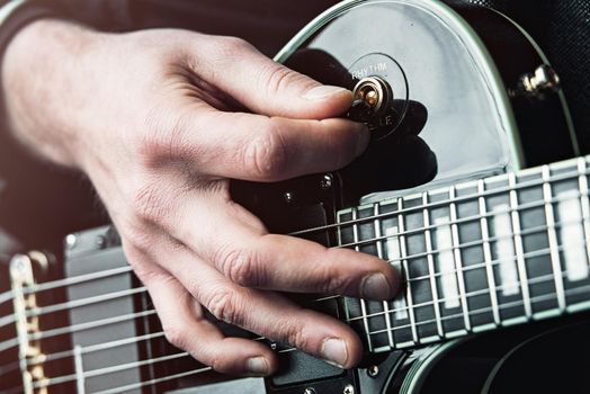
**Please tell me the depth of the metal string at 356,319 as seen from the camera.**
That's 43.2 centimetres.

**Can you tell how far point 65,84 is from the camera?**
Close to 55.5 centimetres.

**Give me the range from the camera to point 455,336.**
Its depth is about 40.5 centimetres.

